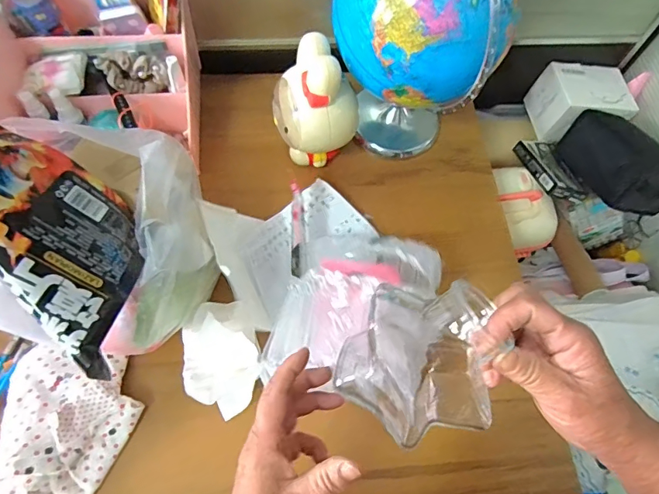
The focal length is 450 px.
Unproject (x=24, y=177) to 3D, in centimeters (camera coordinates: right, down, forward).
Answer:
(-27.2, -6.2, 40.4)

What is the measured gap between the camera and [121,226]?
0.458m

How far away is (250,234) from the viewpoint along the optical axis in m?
0.585

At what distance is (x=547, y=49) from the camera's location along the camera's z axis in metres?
0.828

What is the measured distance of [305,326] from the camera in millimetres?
506

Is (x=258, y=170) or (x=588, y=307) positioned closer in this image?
(x=258, y=170)

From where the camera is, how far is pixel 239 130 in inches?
27.66

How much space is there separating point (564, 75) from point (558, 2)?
4.87 inches

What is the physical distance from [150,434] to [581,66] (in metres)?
0.940

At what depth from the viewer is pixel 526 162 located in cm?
83.5

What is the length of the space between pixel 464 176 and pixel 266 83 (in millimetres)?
359

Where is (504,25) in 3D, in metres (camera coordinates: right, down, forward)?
(0.187, -0.237, 0.482)

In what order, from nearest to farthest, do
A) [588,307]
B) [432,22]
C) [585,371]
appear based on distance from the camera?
[585,371] < [432,22] < [588,307]

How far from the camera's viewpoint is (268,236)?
2.000 ft

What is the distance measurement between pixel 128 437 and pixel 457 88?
559mm

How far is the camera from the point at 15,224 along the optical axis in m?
0.380

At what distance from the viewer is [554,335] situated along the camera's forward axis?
0.298m

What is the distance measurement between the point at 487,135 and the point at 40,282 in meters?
0.791

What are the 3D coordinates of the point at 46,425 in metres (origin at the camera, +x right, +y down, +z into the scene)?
(-0.306, 0.193, 0.488)

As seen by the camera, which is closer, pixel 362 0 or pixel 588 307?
pixel 362 0

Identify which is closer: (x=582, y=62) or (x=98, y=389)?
(x=98, y=389)

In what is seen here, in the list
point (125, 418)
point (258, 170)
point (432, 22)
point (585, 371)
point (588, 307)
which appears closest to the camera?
point (585, 371)

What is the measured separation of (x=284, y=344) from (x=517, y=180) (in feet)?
1.855
